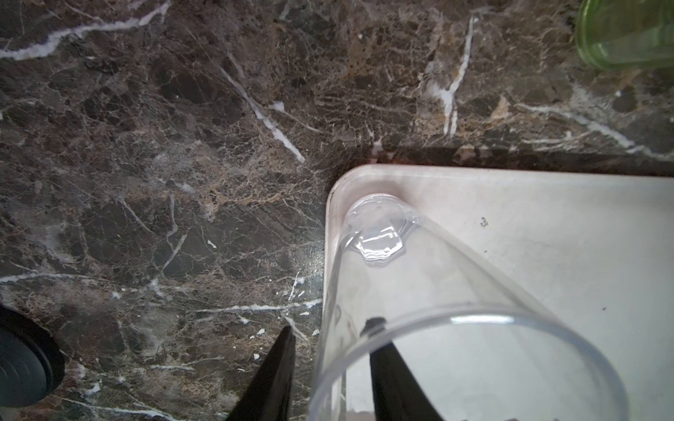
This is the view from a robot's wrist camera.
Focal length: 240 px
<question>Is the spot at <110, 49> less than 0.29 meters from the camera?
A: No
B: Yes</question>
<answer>B</answer>
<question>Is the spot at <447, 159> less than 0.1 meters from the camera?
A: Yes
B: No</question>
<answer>B</answer>
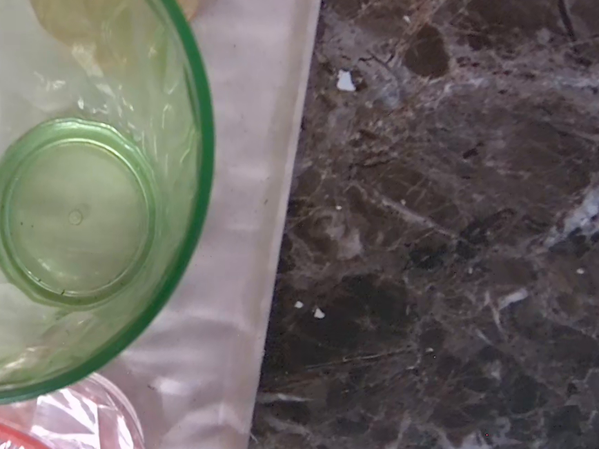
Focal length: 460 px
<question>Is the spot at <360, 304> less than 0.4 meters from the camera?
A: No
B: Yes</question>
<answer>B</answer>
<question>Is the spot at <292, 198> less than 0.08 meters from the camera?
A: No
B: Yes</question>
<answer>A</answer>
